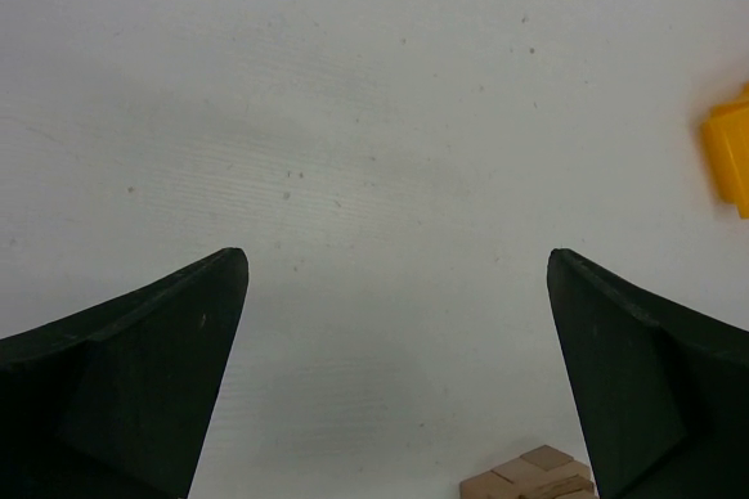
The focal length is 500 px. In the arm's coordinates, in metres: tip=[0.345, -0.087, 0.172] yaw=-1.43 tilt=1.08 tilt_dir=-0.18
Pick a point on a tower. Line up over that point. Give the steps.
Tower: pixel (534, 480)
Going straight down, the gripper lands at: (252, 280)
Gap right in the picture ≈ 0.199 m
Gap up in the picture ≈ -0.142 m
Picture right, in the arm's axes = (cos(yaw), sin(yaw)) = (cos(-1.43), sin(-1.43)) = (0.140, -0.990)
Picture up, in the arm's axes = (-sin(yaw), cos(yaw)) = (0.990, 0.140)
Move = gap right * picture right + gap up * picture up = 0.199 * (0.140, -0.990) + (-0.142) * (0.990, 0.140) = (-0.113, -0.217) m
New position = tip + move = (0.345, -0.087) + (-0.113, -0.217) = (0.232, -0.304) m
Length of the move = sqrt((-0.113)^2 + (-0.217)^2) = 0.245 m
Lined up before moving (within 0.02 m)? 0.245 >= 0.02, so no
